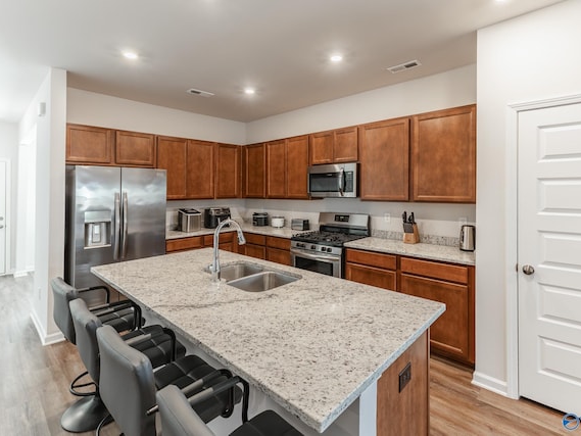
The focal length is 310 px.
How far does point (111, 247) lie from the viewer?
11.6ft

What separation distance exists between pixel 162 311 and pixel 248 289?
80 centimetres

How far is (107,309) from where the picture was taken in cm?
233

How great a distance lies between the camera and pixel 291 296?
5.77 feet

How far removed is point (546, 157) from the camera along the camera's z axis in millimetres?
2089

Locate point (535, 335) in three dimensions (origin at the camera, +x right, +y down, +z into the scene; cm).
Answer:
(174, 83, 218)

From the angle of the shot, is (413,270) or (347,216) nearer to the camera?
(413,270)

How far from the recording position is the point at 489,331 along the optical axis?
2.39m

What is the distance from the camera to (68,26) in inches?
95.8

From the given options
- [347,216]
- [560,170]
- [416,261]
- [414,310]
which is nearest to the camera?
[414,310]

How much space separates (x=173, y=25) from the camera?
2.41 metres

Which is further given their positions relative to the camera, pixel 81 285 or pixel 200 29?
pixel 81 285

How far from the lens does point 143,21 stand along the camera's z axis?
237 centimetres

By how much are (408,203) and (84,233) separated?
11.7 feet

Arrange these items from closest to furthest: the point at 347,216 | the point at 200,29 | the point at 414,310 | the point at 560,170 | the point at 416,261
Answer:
1. the point at 414,310
2. the point at 560,170
3. the point at 200,29
4. the point at 416,261
5. the point at 347,216

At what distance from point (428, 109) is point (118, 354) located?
11.5 feet

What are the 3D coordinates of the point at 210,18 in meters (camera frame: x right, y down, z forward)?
(-0.58, -1.46, 2.32)

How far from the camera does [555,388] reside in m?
2.11

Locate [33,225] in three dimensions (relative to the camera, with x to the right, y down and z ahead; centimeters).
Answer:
(-485, 13, 607)

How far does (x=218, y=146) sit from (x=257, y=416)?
13.9 feet

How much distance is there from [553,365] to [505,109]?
1831mm

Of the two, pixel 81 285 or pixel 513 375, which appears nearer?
pixel 513 375

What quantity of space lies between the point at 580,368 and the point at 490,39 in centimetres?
240
